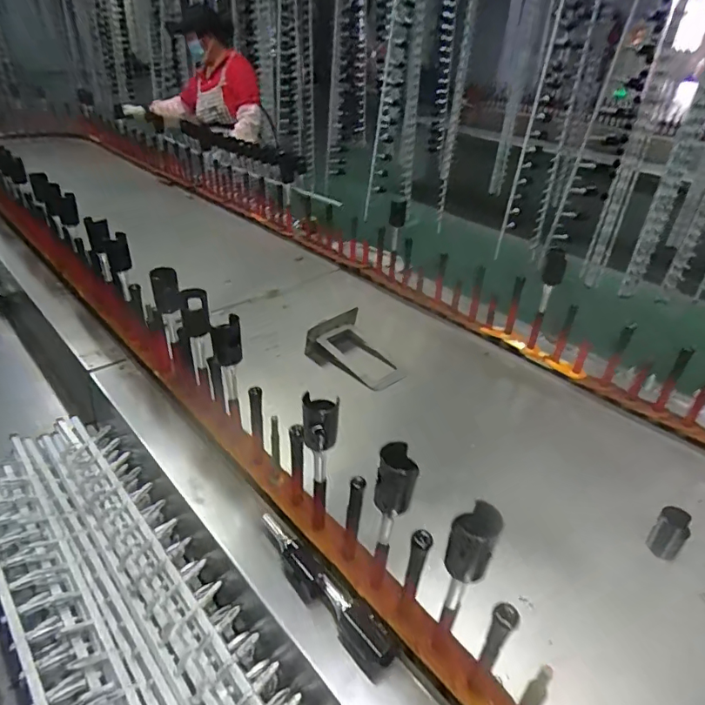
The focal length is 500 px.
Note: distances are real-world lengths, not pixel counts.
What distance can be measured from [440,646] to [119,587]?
45.3 centimetres

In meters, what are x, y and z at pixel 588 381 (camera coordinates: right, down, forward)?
(0.481, 0.059, 1.010)

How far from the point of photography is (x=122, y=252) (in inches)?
36.29

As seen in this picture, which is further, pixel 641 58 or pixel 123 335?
pixel 641 58

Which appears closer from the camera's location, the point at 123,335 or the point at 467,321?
the point at 123,335

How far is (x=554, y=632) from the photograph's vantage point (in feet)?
1.971

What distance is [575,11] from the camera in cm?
205.1

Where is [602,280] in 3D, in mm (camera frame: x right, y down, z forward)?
(1126, -323, 2230)

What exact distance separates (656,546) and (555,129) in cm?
190.2

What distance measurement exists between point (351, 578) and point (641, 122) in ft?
6.898

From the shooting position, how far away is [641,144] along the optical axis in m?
1.908

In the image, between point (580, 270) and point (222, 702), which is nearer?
point (222, 702)

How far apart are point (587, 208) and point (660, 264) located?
1.286ft

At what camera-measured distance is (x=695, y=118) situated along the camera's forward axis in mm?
1796

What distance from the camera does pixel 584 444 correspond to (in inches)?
36.87

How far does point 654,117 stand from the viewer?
6.138 ft

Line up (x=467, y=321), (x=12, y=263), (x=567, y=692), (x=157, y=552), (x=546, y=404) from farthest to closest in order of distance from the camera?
(x=12, y=263), (x=467, y=321), (x=546, y=404), (x=157, y=552), (x=567, y=692)

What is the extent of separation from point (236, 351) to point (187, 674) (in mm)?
409

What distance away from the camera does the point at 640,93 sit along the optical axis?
1.978 metres

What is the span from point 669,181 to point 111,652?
224.1 centimetres

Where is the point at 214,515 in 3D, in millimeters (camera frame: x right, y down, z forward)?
(-204, 241, 732)

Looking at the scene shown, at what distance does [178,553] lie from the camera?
76.9 centimetres

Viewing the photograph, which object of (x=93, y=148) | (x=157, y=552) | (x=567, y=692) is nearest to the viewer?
(x=567, y=692)
